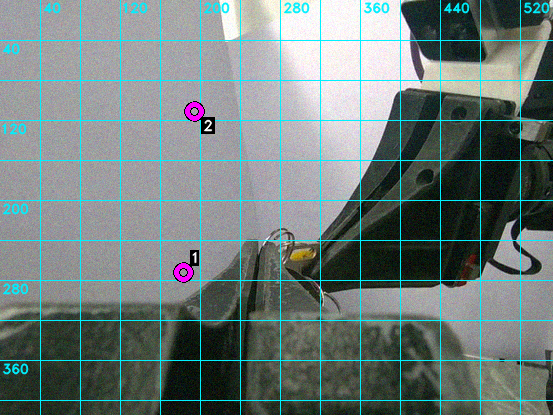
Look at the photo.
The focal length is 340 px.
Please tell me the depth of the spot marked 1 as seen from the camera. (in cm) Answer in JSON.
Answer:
{"estimate_cm": 87.6}
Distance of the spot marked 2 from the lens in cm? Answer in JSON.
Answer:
{"estimate_cm": 90.4}
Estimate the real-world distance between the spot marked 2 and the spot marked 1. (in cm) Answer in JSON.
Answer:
{"estimate_cm": 42.6}
